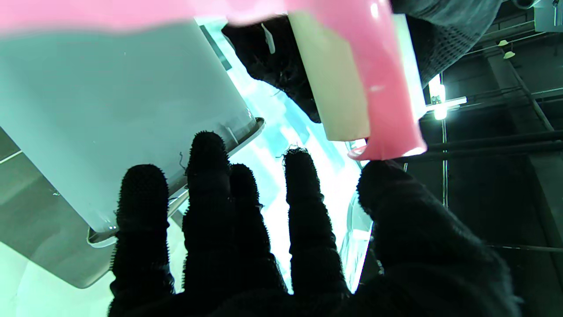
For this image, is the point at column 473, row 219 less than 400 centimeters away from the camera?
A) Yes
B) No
A)
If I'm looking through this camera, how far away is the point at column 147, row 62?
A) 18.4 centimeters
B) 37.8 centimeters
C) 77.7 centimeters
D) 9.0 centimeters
A)
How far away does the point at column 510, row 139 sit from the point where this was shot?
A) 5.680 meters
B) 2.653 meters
B)
